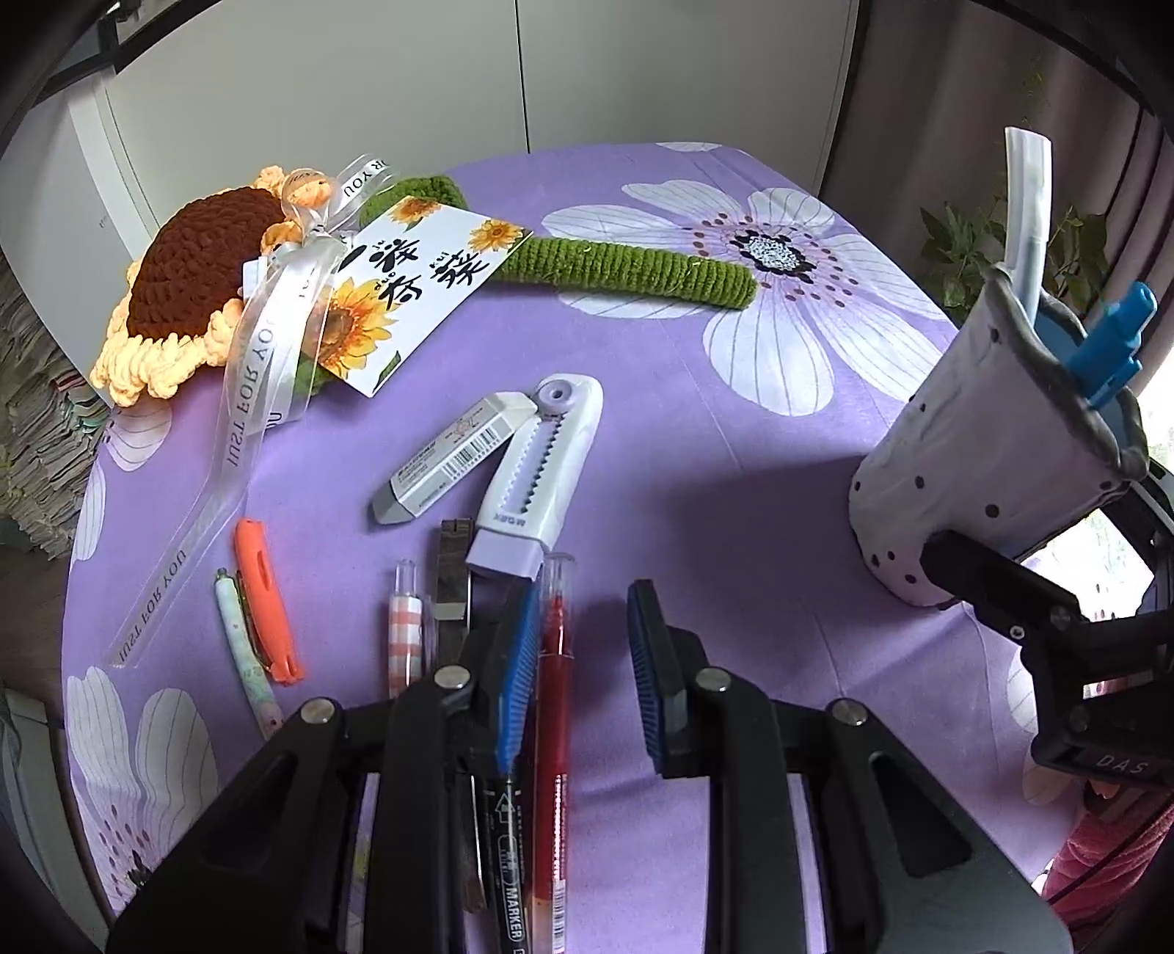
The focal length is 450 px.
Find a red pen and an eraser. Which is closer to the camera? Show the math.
Red pen: at (555, 660), depth ≈ 11.8 cm
Eraser: at (447, 458), depth ≈ 14.1 cm
Comparison: 11.8 < 14.1
Answer: red pen
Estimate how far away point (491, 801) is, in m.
0.10
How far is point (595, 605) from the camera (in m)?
0.13
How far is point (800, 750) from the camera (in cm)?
6.3
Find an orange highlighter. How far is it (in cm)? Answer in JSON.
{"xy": [268, 601], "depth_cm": 12.3}
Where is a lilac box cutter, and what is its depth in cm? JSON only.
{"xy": [539, 470], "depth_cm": 14.2}
